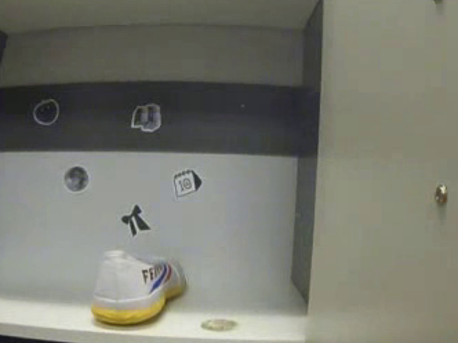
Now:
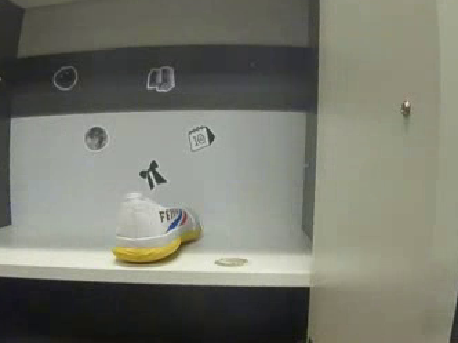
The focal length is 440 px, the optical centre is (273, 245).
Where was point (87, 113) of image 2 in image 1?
[68, 151]
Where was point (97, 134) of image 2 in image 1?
[77, 174]
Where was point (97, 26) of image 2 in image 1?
[82, 57]
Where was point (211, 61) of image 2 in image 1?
[200, 99]
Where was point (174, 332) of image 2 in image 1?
out of view
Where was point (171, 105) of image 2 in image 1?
[156, 146]
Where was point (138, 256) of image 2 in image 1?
[119, 319]
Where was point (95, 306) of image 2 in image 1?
out of view
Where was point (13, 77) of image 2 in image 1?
out of view
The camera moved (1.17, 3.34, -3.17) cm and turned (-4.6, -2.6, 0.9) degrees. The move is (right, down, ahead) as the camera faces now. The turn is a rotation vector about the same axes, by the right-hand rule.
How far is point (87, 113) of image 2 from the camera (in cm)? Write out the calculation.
In image 1: (68, 151)
Lens distortion: too large to triangulate
Estimated depth: about 60.8 cm
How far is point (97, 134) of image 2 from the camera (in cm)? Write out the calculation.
In image 1: (77, 174)
Lens distortion: too large to triangulate
Estimated depth: about 61.9 cm
